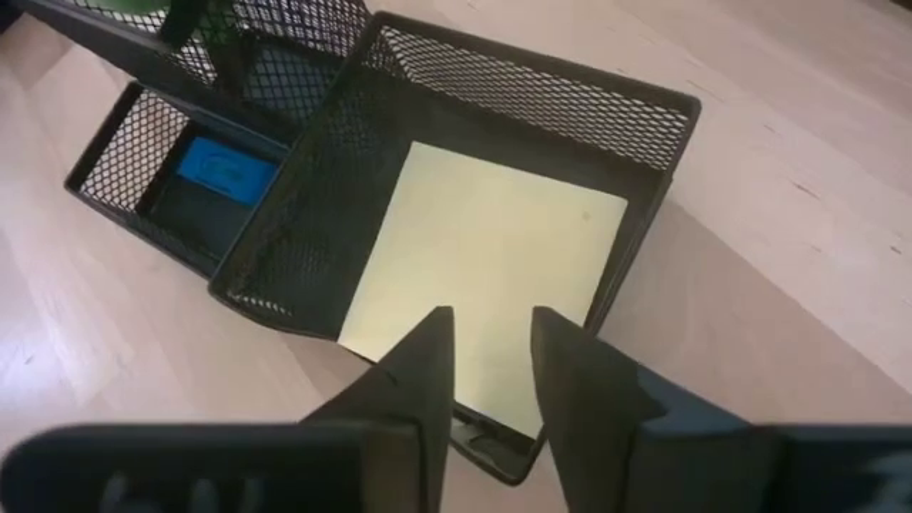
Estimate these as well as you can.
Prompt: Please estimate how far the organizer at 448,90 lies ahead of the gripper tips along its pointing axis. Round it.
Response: 9 cm.

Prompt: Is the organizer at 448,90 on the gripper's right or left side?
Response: Left.

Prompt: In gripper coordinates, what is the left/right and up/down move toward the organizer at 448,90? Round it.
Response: 1 cm left, then 5 cm up.

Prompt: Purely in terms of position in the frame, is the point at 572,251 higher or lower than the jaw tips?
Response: Higher.

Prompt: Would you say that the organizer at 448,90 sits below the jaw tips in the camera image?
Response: No.

